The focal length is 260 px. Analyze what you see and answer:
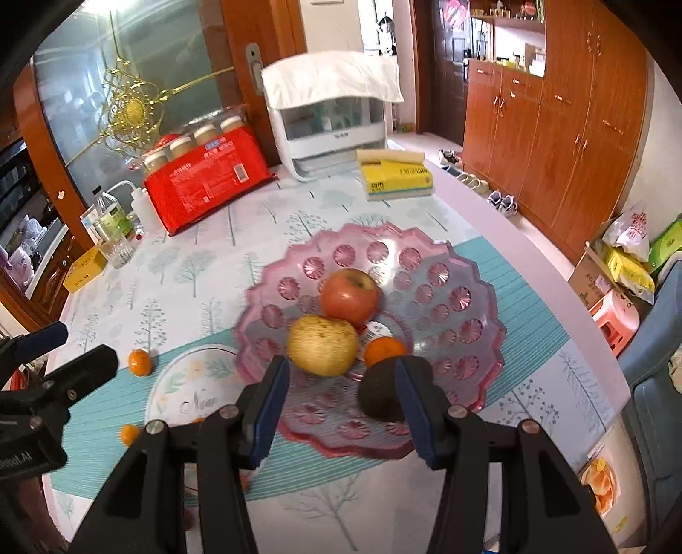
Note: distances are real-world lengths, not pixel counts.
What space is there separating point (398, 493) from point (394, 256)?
0.929 feet

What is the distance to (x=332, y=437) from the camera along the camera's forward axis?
189 millimetres

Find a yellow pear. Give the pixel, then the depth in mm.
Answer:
(322, 345), 239 mm

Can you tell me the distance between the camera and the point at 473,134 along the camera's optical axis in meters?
1.650

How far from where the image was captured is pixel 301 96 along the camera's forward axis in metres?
0.393

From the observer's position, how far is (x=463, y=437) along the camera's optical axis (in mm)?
64

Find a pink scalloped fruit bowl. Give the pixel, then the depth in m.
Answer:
[469, 328], 0.255 m

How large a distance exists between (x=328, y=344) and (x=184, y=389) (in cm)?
22.1

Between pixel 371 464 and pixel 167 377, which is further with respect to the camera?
pixel 167 377

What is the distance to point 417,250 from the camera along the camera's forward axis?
12.61 inches

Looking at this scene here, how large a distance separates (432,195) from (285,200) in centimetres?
31.2

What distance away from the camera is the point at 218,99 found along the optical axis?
0.513 metres

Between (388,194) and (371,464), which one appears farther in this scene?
(388,194)

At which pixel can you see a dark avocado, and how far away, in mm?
[381, 396], 201 mm

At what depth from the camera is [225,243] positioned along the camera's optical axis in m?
0.467

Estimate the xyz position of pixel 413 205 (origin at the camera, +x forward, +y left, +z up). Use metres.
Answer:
(0.472, -0.138, 0.170)

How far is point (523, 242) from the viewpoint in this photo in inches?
15.15

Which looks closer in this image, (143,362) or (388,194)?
(143,362)

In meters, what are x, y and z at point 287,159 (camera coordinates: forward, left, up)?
(0.518, 0.122, 0.299)

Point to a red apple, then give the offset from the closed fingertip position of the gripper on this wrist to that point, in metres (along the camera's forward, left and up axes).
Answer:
(349, 296), offset (0.153, -0.008, 0.033)
